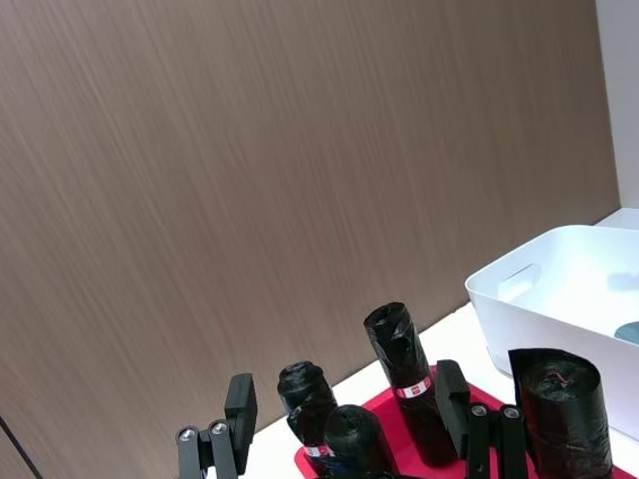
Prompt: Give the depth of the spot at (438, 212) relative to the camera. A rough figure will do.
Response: 65 centimeters

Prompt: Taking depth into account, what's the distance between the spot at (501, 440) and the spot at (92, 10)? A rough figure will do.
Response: 51 centimeters

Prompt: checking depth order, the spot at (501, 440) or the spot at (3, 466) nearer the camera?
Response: The spot at (501, 440)

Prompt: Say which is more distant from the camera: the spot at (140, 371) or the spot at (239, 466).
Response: The spot at (140, 371)

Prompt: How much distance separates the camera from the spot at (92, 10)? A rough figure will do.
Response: 44 centimeters

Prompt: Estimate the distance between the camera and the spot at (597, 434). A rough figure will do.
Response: 26 centimeters

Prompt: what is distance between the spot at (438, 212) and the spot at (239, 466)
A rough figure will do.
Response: 55 centimeters

